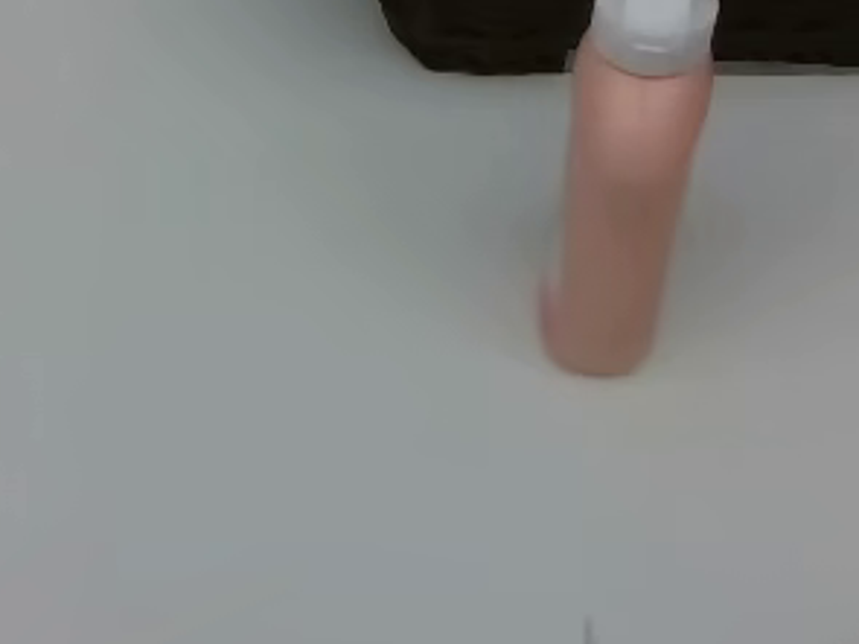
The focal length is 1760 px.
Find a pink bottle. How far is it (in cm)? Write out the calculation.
Pixel: (642, 62)
Endpoints: (569, 144), (690, 161)
Span in pixels = sqrt((690 - 569)^2 + (161 - 144)^2) = 122 px
True span ≈ 2.8 cm
Depth = focal length * true span / span in pixels = 1760 * 2.8 / 122 = 40.4 cm
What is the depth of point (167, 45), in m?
0.552
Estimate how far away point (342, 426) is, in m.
0.455
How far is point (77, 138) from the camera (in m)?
0.526
